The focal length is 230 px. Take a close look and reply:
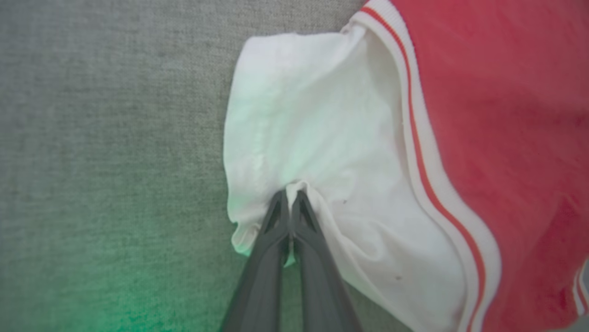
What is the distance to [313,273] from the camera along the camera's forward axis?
0.205 ft

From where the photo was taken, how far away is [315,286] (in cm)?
5.9

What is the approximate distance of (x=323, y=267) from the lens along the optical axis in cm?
6.3
